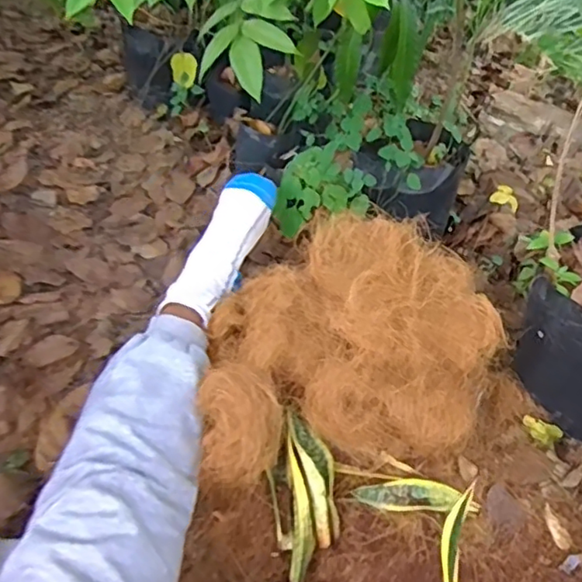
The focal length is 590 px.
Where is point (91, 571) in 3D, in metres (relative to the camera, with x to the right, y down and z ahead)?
(-0.171, 0.241, 0.547)

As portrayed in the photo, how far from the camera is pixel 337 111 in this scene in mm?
1100

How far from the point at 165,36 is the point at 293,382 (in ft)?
3.06

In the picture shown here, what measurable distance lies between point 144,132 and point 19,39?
0.66m

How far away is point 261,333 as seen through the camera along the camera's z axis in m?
0.78

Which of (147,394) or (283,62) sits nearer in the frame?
(147,394)

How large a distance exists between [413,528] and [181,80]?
888 millimetres

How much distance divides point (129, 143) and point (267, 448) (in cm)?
84.1

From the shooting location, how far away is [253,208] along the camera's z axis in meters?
0.90

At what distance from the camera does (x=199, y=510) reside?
0.73 meters

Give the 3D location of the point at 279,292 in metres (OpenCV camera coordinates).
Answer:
(-0.014, 0.000, 0.822)

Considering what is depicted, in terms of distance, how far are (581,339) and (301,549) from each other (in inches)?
16.11

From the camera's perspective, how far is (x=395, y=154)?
921mm

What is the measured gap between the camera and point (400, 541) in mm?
686

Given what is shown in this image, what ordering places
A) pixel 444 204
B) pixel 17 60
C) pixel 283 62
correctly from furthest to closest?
pixel 17 60
pixel 283 62
pixel 444 204

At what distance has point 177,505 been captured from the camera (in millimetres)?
661

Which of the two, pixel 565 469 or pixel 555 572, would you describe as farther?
pixel 565 469

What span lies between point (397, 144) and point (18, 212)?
0.69m

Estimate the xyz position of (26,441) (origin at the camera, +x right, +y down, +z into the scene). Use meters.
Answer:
(-0.332, 0.188, 0.801)

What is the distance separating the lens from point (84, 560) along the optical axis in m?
0.55

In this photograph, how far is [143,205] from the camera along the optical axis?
114.8 centimetres

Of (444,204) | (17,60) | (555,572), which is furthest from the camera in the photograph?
(17,60)

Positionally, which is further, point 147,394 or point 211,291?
point 211,291
